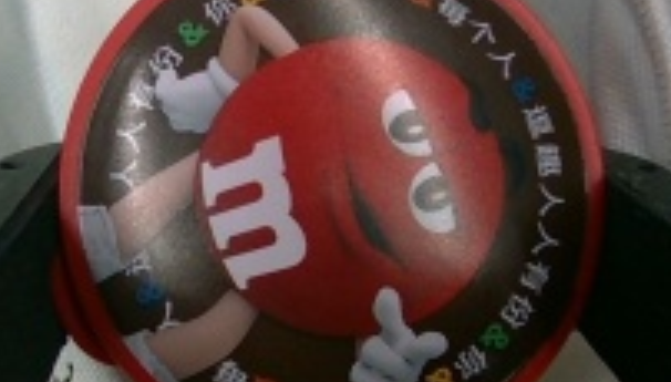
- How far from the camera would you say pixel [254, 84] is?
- 7.4 cm.
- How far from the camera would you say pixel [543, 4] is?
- 11.2 cm.
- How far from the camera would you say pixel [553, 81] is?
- 7.9 cm.
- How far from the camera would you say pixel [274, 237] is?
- 7.3 cm.
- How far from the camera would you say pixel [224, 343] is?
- 7.3 cm.
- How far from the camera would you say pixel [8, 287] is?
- 6.5 cm.
